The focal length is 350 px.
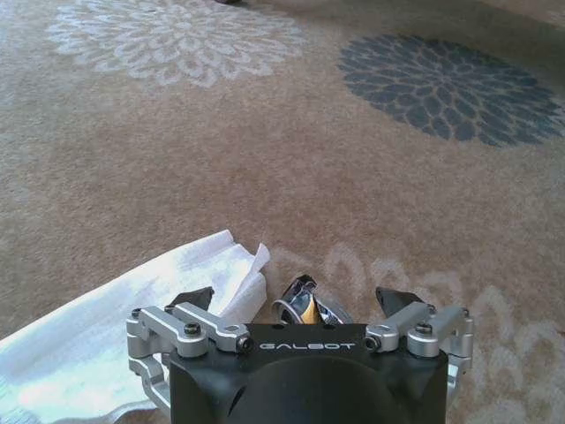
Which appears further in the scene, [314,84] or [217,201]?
[314,84]

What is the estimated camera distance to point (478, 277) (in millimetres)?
314

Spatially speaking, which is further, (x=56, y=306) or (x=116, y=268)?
(x=116, y=268)

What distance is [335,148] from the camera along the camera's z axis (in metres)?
0.422

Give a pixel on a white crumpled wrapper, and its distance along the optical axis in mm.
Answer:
(107,349), 236 mm

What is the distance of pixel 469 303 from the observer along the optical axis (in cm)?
29.5

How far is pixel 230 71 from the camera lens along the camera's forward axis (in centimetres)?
52.9

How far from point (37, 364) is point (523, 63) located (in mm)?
856

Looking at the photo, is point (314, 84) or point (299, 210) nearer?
point (299, 210)

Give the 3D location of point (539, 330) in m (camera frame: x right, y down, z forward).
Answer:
(0.217, 0.096, 0.283)

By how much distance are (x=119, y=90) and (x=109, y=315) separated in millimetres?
338

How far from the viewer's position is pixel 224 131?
0.426m

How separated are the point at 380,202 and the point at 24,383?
329 mm

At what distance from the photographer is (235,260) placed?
290 millimetres

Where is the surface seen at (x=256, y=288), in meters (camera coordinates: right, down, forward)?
(-0.016, 0.055, 0.259)

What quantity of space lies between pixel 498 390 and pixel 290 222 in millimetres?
210

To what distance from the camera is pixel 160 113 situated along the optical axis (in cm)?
43.8

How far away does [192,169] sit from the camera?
37.5 cm
